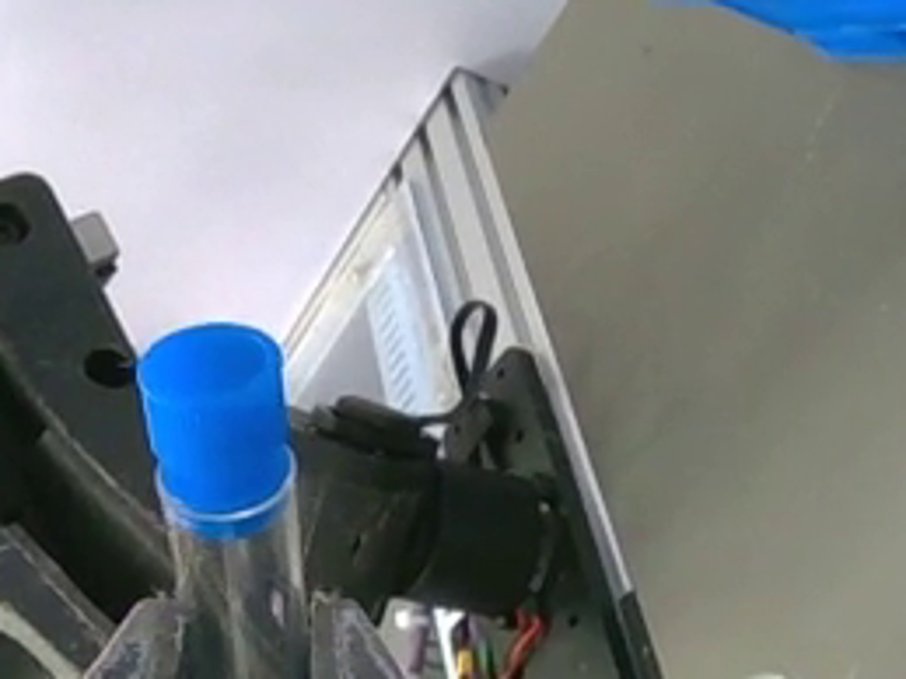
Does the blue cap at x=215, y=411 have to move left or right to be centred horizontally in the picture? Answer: right
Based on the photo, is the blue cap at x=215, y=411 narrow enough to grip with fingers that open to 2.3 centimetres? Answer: Yes
